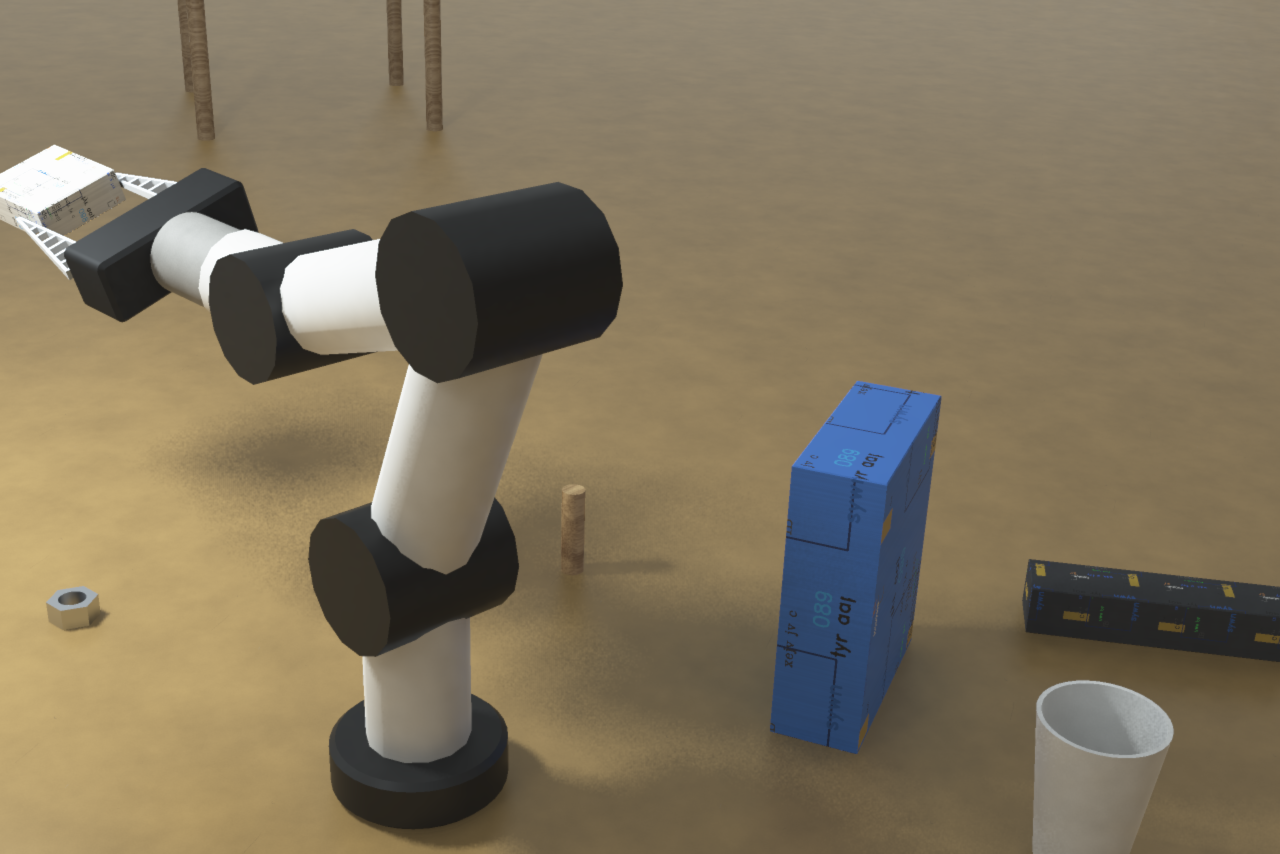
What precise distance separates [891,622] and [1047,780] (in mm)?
186

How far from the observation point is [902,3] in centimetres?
413.4

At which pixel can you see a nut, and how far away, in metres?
(73, 608), 1.125 metres

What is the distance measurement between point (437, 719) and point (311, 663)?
20.2 centimetres

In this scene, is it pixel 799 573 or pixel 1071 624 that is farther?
pixel 1071 624

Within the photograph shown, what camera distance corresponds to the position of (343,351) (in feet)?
3.106

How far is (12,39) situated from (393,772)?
2785 mm

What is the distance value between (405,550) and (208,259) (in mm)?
288

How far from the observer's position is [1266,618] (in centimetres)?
113.2

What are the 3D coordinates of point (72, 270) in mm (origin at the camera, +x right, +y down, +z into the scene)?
(-399, -110, 1068)

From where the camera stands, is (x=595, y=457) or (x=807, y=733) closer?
(x=807, y=733)

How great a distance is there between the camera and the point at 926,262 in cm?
202.2

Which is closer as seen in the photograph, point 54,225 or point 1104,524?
point 54,225

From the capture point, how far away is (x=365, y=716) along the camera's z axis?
0.960m

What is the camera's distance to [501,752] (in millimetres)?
958

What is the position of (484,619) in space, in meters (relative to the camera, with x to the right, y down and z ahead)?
(-0.119, 0.147, 1.163)

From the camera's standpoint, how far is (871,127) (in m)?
2.744

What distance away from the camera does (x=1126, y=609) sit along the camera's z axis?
114.9 cm
